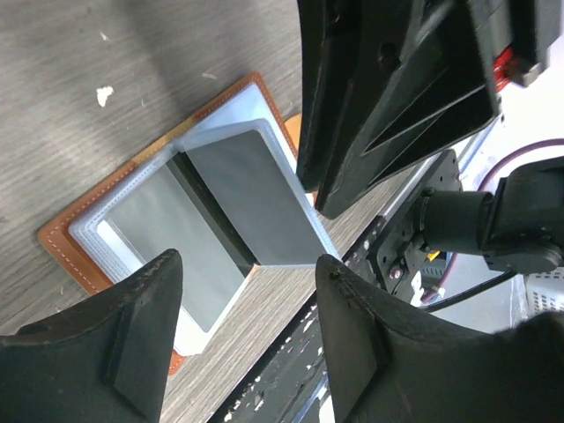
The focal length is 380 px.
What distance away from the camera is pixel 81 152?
0.555 feet

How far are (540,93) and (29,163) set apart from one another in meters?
0.647

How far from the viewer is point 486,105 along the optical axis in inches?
6.00

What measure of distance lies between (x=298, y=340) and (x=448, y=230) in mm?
186

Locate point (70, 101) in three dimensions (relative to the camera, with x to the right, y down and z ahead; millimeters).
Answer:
(-96, -50, 165)

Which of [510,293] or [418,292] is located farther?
[510,293]

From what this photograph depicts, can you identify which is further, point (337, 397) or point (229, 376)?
point (229, 376)

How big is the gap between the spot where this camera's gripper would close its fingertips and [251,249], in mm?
77

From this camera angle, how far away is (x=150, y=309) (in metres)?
0.099

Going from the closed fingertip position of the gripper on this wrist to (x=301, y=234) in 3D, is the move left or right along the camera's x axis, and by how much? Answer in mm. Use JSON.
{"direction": "right", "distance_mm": 23}

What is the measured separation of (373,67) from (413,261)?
0.306m

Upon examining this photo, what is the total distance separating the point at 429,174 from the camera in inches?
16.48

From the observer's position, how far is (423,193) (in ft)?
1.309

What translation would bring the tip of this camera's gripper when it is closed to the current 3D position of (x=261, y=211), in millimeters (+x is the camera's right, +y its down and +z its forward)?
(3, -19, 48)

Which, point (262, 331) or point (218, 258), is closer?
point (218, 258)

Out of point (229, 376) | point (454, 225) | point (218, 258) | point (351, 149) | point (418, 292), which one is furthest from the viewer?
point (418, 292)

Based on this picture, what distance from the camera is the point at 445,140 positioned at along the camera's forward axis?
6.43 inches

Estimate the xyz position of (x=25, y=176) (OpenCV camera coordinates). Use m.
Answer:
(-0.109, -0.015, 0.153)

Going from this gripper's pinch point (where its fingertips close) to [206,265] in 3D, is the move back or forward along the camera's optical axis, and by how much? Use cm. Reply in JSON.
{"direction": "forward", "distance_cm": 5.7}

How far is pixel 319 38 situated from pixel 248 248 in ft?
0.417

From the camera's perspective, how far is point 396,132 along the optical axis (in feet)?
0.497

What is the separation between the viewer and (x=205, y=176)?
0.201 metres

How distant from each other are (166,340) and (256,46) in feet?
0.637

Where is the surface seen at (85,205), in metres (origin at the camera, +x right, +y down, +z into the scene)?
(-0.091, -0.003, 0.170)

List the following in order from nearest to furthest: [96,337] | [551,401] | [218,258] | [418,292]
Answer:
1. [551,401]
2. [96,337]
3. [218,258]
4. [418,292]

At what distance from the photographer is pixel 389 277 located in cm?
36.3

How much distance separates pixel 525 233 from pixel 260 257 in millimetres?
223
